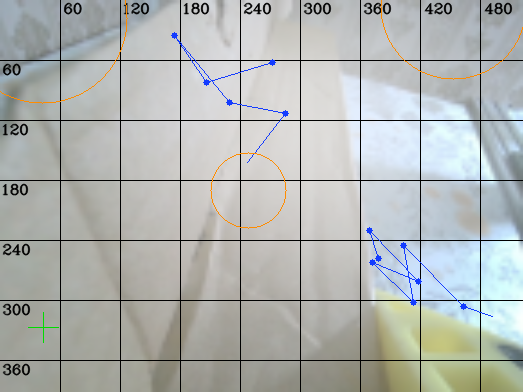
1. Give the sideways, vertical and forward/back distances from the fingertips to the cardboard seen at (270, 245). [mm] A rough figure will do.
0 mm left, 25 mm up and 1 mm back.
